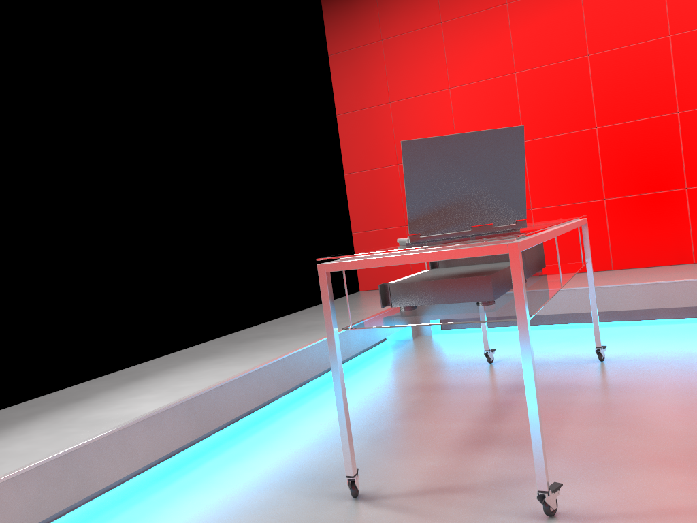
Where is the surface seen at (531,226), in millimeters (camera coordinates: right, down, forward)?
(621, -119, 2050)

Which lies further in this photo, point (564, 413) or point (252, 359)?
point (252, 359)

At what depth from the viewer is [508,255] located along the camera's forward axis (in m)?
2.23

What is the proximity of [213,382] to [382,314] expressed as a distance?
2.65 feet

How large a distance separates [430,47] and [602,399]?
3.24 meters

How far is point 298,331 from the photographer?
11.0 ft

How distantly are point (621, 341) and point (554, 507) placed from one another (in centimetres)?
195

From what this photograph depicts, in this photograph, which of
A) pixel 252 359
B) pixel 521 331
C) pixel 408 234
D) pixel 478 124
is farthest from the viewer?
pixel 408 234

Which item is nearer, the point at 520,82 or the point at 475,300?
the point at 475,300

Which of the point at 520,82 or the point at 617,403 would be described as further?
the point at 520,82

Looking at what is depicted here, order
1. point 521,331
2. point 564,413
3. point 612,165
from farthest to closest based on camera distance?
point 612,165
point 564,413
point 521,331

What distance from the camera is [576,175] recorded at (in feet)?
14.0

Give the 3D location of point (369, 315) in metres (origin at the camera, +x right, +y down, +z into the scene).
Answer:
(0.12, 0.32, 3.59)

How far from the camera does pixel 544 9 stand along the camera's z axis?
4261mm

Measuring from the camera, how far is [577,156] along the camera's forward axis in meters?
4.26

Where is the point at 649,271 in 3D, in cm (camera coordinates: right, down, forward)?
(195, 6, 391)

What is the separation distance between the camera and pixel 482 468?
181 cm

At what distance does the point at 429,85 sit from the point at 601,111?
1282 mm

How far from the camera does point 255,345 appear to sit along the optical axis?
3056 mm

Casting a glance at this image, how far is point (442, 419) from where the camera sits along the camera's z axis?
2.30 m

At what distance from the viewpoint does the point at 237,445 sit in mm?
2313

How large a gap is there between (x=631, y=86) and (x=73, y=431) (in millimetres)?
3912

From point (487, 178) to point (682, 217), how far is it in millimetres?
2974
